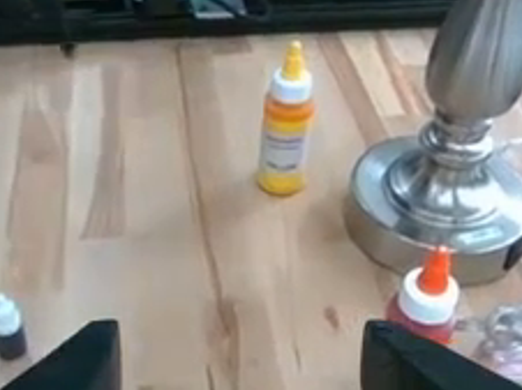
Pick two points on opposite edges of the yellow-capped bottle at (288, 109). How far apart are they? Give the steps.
Physical span ≈ 11.4 cm
Edge pixels: (280, 195), (295, 43)
Span in pixels = √((295 - 280)² + (195 - 43)²) = 153 px
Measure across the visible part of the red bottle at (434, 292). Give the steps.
Physical span ≈ 2.7 cm
Edge pixels: (404, 277), (456, 303)
Span in pixels = √((456 - 404)² + (303 - 277)²) = 58 px
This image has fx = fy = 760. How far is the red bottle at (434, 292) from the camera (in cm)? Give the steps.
Distance from the camera = focal length × physical span / span in pixels = 760 × 2.7 / 58 = 35.4 cm
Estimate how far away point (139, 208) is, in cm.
55.9
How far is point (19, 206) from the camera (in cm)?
56.1
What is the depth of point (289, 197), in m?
0.568
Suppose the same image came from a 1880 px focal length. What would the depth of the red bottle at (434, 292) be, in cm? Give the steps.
Distance from the camera = focal length × physical span / span in pixels = 1880 × 2.7 / 58 = 87.5 cm
